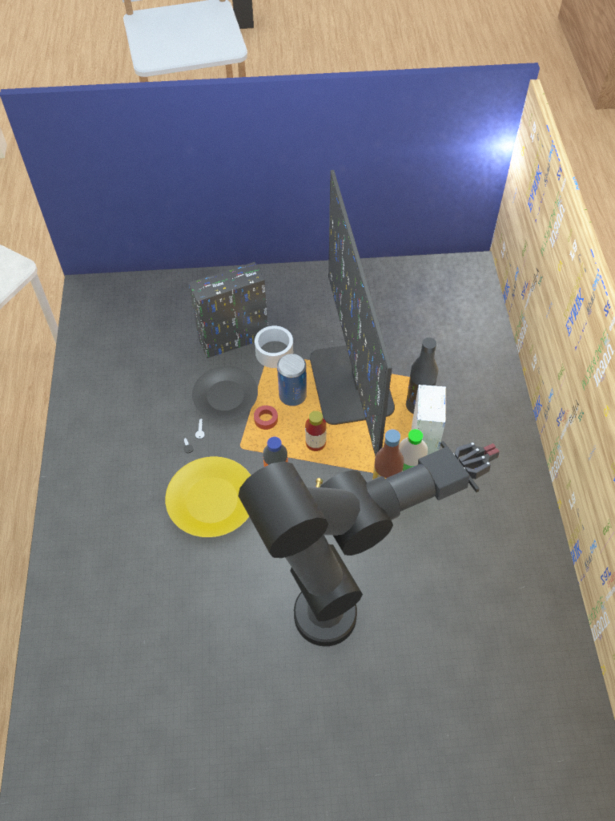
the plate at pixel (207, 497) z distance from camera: 1.84m
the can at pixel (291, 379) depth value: 1.89m
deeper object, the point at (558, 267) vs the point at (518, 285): The point at (518, 285)
